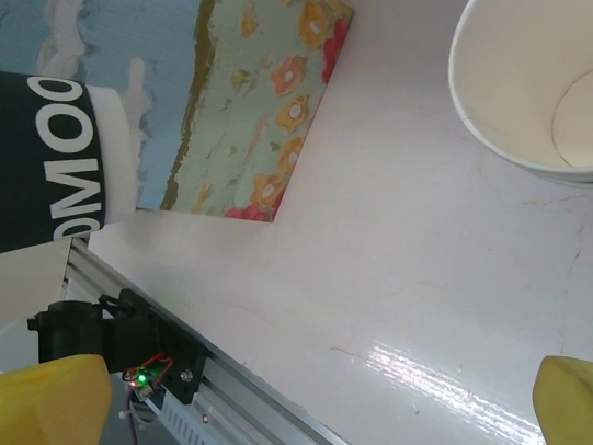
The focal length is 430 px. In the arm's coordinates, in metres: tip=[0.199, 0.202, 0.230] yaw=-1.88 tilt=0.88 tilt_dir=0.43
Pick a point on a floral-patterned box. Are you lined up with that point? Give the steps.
Floral-patterned box: pixel (219, 50)
Where the gripper would land if it went straight down: (546, 318)
Offset right in the image: about -0.169 m
Offset up in the image: about 0.181 m
Image right, in the arm's axes = (cos(yaw), sin(yaw)) = (cos(-1.88), sin(-1.88)) = (-0.304, -0.953)
Image up, in the arm's axes = (-sin(yaw), cos(yaw)) = (0.953, -0.304)
Move = offset right * image right + offset up * image up = -0.169 * (-0.304, -0.953) + 0.181 * (0.953, -0.304) = (0.224, 0.106) m
Goal = tip + move = (0.199, 0.202) + (0.224, 0.106) = (0.423, 0.308) m
Distance to move = sqrt(0.224^2 + 0.106^2) = 0.248 m
Lined up (within 0.02 m)? 0.248 >= 0.02, so no
